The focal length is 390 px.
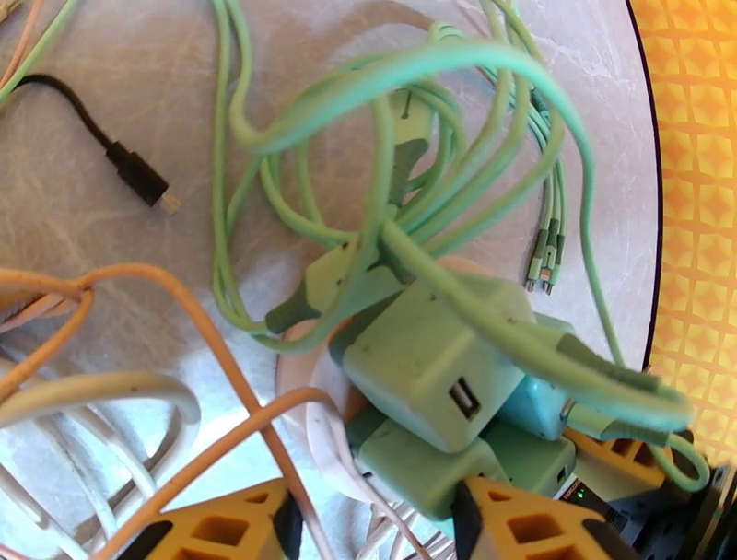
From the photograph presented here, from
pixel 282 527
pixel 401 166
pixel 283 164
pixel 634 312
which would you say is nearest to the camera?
pixel 282 527

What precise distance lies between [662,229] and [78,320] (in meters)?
0.67

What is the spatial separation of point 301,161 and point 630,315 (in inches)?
16.77

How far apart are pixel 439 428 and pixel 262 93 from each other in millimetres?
112

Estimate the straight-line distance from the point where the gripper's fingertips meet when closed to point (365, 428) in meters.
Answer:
0.02

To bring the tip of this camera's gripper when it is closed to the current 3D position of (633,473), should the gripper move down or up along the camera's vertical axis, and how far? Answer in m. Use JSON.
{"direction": "down", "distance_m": 0.017}

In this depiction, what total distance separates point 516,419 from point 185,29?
16.9 cm

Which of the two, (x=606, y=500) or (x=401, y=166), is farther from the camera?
(x=606, y=500)

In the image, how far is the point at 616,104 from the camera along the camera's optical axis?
0.903ft

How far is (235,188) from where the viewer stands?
0.12m

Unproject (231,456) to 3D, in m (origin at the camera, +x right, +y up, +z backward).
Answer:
(-0.053, -0.061, -0.131)

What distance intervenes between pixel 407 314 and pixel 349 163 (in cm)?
7.3

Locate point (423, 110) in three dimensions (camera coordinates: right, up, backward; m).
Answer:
(0.015, 0.052, -0.100)

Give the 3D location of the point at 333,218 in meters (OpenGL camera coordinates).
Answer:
(-0.013, 0.027, -0.137)

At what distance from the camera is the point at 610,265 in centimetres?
30.4

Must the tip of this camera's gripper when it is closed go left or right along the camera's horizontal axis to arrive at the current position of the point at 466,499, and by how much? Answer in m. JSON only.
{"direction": "right", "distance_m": 0.020}

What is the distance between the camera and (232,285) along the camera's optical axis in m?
0.12

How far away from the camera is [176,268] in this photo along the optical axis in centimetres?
10.9

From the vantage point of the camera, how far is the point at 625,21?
291 millimetres

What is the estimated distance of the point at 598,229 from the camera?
10.74 inches

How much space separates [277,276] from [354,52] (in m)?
0.09

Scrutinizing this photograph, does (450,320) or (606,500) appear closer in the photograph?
(450,320)

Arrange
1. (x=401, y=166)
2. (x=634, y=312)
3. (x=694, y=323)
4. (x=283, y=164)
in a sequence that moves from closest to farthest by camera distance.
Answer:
(x=401, y=166) < (x=283, y=164) < (x=634, y=312) < (x=694, y=323)

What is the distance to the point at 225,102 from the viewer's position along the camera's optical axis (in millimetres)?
104

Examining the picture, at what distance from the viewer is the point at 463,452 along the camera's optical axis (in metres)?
0.09

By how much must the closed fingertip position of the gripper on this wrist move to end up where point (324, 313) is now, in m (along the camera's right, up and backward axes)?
(-0.013, 0.044, -0.001)

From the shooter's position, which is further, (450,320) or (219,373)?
(219,373)
